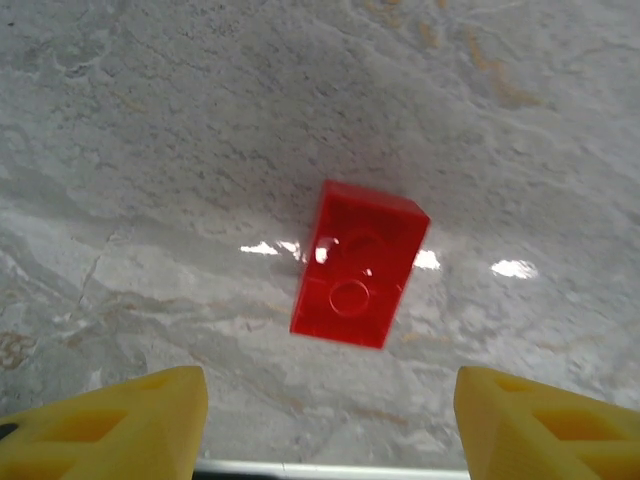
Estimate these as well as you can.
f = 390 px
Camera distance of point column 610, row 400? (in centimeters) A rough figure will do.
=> Roughly 17 centimeters
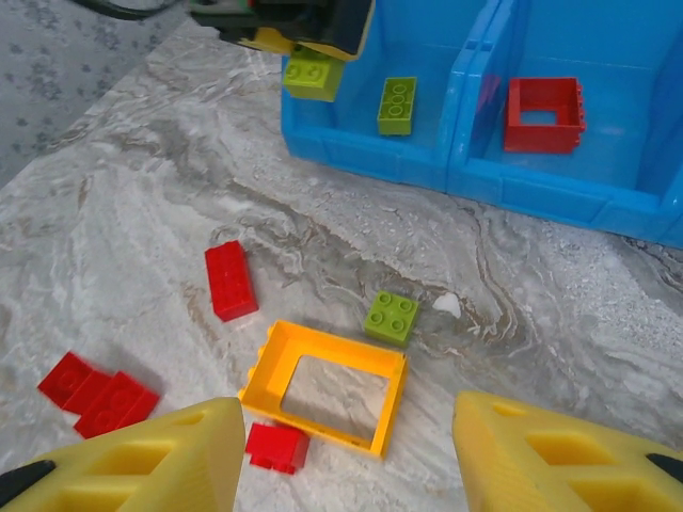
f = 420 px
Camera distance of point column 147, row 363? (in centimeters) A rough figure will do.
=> Roughly 33 centimeters
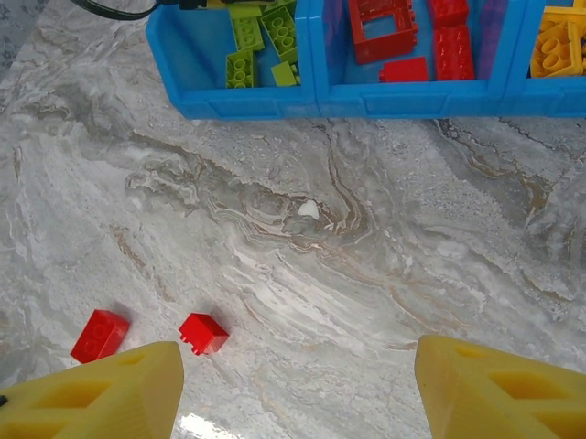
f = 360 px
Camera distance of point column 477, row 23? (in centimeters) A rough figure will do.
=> Roughly 34 centimeters
